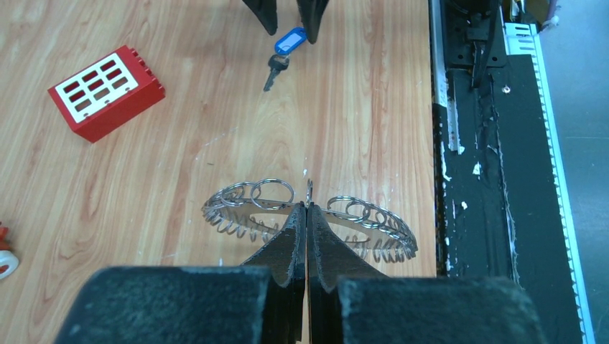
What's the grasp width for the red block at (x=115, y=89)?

Approximately 7.0 centimeters

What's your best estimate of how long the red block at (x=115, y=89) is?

Approximately 9.9 centimeters

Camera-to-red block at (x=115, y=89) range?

Approximately 32.9 centimeters

